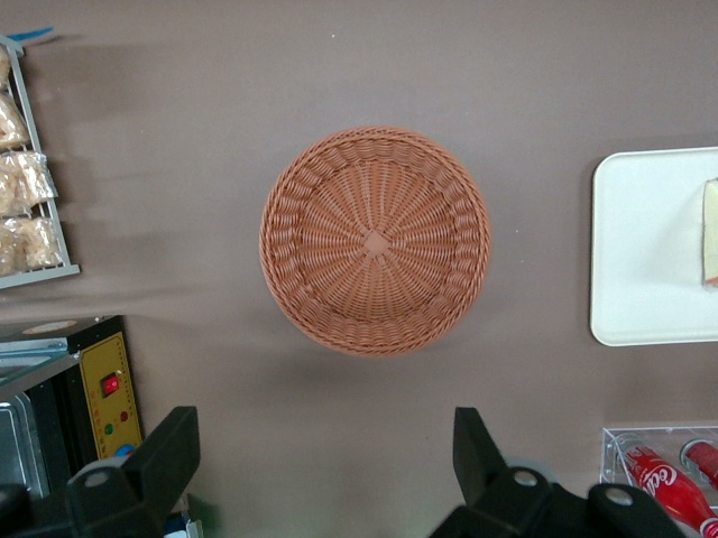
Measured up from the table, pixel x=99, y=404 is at three inches.
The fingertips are eighteen inches off the table.
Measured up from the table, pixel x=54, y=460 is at five inches.
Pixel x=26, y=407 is five inches above the table.
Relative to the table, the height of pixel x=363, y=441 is zero inches.
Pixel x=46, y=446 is five inches above the table.
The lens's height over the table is twenty-four inches.
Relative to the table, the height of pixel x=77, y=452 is five inches.
